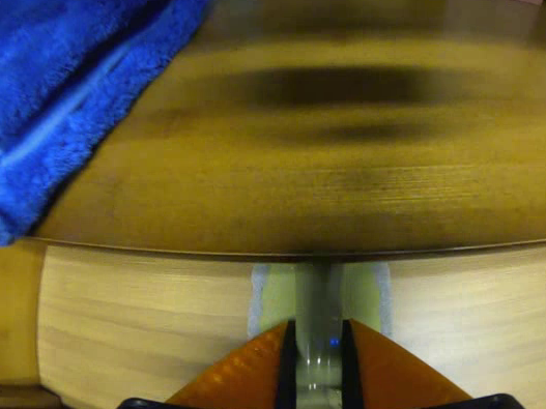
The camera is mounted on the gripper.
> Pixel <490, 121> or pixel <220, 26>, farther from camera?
pixel <220, 26>
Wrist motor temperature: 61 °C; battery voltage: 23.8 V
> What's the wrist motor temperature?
It's 61 °C
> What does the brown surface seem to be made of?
It seems to be made of wood with a glossy finish.
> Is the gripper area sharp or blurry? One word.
Blurry
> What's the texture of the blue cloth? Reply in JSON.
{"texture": "fluffy"}
